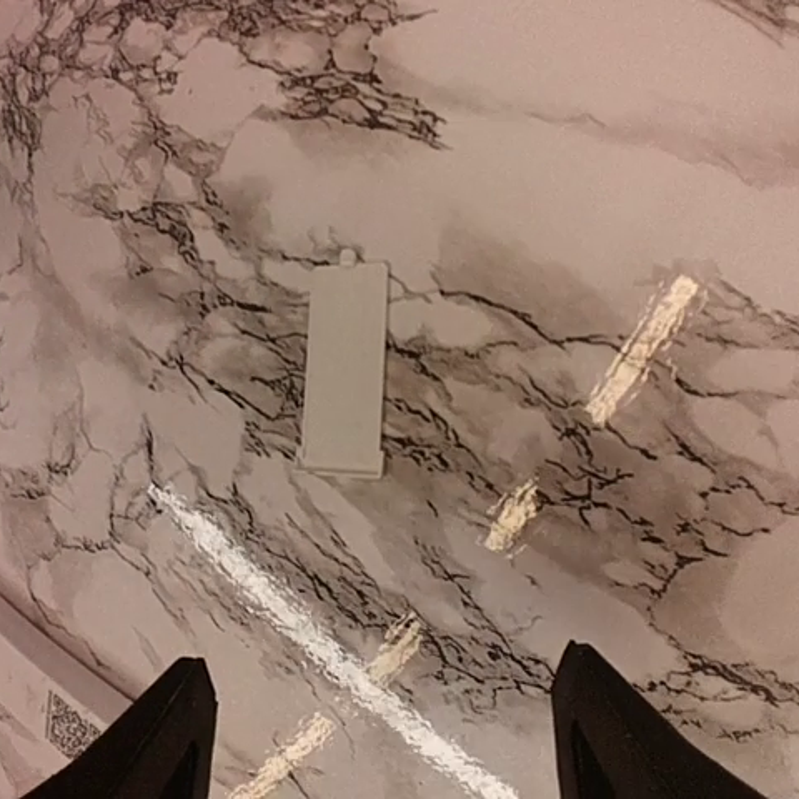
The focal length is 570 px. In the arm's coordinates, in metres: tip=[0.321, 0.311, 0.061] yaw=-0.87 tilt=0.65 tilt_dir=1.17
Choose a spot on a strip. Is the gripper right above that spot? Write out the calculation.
Strip: at (260, 590)
Spot straight below the gripper: (449, 606)
Error right in the image ≈ -0.058 m
Error up in the image ≈ -0.001 m
Image right, in the arm's axes = (cos(yaw), sin(yaw)) = (cos(-0.87), sin(-0.87)) = (0.645, -0.764)
Image up, in the arm's axes = (-sin(yaw), cos(yaw)) = (0.764, 0.645)
Move = error right × image right + error up × image up = -0.058 × (0.645, -0.764) + (-0.001) × (0.764, 0.645) = (-0.038, 0.044) m
Target = tip + move = (0.321, 0.311) + (-0.038, 0.044) = (0.283, 0.355) m
Distance to move = √((-0.038)² + 0.044²) = 0.058 m
Lined up (within 0.02 m)? 0.058 ≥ 0.02, so no
